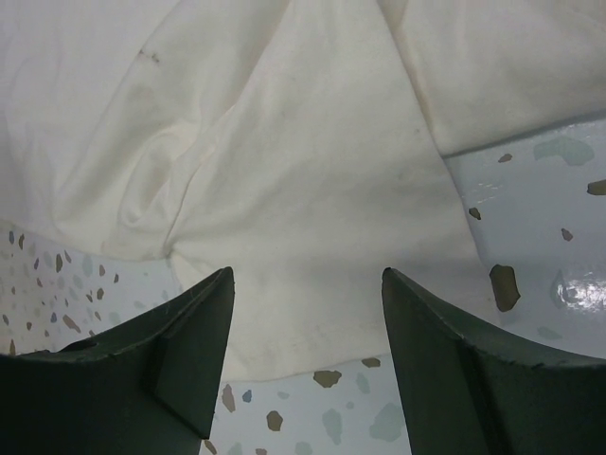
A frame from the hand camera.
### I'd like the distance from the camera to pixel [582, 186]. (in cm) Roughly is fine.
I'd say 14 cm.

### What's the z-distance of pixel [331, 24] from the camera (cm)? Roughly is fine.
It's 18 cm away.

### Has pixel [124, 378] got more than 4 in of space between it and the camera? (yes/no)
No.

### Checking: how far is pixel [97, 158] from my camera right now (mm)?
Maybe 296 mm.

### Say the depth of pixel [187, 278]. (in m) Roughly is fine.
Close to 0.26 m.

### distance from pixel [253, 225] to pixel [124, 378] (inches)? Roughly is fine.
Straight line: 6 in.

